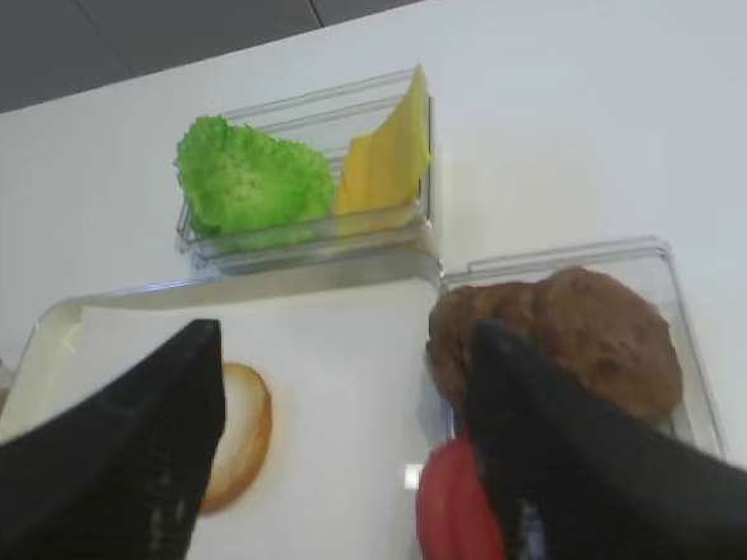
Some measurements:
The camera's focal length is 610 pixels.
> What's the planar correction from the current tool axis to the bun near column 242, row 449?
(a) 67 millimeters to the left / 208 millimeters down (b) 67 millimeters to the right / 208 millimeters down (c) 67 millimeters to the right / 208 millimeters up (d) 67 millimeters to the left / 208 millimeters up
a
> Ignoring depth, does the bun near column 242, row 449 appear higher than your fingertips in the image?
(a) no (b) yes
a
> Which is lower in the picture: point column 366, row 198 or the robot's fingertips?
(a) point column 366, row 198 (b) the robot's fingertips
b
